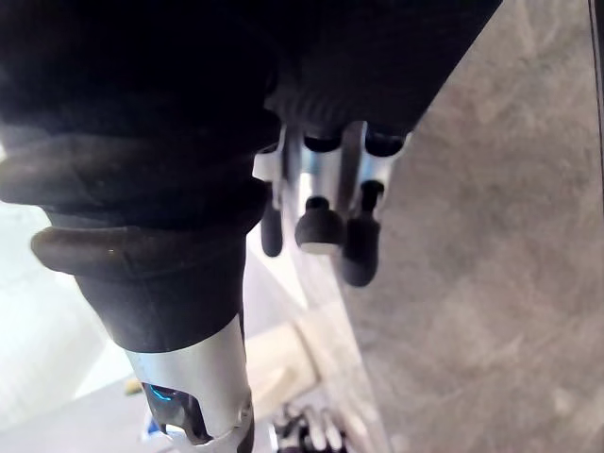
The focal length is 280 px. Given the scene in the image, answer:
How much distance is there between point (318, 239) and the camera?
9.5 cm

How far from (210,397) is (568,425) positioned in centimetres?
27.2

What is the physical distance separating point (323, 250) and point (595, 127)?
0.637ft

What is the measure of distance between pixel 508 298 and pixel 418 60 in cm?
16.7

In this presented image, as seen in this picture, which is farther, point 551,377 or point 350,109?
point 551,377

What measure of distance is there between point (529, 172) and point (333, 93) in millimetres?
154

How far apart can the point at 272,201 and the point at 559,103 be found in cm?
17.2

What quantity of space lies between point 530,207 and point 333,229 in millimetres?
139

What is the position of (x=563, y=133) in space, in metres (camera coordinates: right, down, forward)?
(0.153, -0.060, 0.160)

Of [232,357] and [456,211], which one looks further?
[456,211]

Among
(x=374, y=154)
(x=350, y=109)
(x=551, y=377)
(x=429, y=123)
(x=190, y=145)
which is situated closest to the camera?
(x=190, y=145)

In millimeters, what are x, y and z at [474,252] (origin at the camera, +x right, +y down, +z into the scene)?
(99, 8, 158)

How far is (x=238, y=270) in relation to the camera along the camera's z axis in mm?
70

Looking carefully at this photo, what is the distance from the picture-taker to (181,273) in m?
0.06

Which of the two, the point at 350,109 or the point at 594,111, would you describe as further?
the point at 594,111

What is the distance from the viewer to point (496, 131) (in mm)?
149

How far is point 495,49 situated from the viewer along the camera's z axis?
0.14 metres

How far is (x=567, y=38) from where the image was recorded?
15.1 centimetres

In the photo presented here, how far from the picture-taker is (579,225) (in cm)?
17.4

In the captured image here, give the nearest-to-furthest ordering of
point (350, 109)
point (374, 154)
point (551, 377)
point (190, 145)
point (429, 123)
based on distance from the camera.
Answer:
point (190, 145), point (350, 109), point (374, 154), point (429, 123), point (551, 377)

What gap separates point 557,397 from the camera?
0.640 feet

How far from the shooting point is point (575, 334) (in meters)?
0.19

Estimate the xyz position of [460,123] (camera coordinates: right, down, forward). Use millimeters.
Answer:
(82, -58, 143)
